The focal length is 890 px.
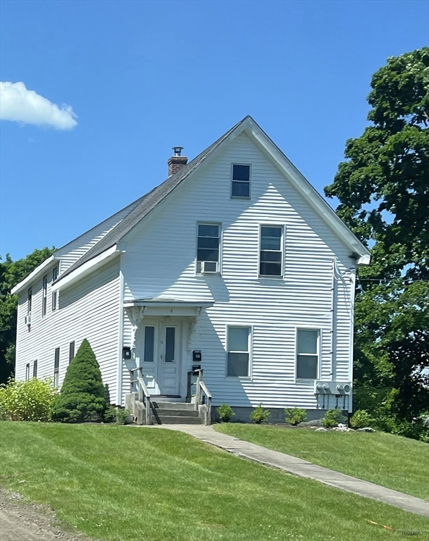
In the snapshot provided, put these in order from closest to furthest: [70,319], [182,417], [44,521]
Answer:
[44,521], [182,417], [70,319]

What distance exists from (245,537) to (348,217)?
25.6m

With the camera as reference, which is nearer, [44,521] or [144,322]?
[44,521]

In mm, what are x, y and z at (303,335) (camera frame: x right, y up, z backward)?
(2566, -1884, -25859)

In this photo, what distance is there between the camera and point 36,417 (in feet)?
80.9

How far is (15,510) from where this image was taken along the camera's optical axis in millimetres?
11805

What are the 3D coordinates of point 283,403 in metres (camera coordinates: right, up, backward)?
(1.96, -3.79, -25.39)

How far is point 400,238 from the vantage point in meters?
34.2

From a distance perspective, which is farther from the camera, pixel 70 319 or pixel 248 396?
pixel 70 319

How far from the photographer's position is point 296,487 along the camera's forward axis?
14242 millimetres

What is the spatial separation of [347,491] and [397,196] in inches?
846

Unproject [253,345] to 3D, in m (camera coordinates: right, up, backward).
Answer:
(1.10, -2.13, -25.44)

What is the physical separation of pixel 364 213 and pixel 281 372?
11.9 m

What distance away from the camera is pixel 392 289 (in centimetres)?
3325

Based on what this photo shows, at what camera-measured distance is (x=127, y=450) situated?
1714 cm

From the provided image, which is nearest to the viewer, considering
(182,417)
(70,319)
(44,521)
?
(44,521)

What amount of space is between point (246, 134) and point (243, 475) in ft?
43.1

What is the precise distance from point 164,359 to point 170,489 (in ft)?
39.0

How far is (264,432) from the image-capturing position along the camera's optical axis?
21812mm

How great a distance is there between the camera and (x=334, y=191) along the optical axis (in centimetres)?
3594

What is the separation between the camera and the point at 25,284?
128 feet

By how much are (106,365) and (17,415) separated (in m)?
2.89

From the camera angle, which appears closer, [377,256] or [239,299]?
[239,299]
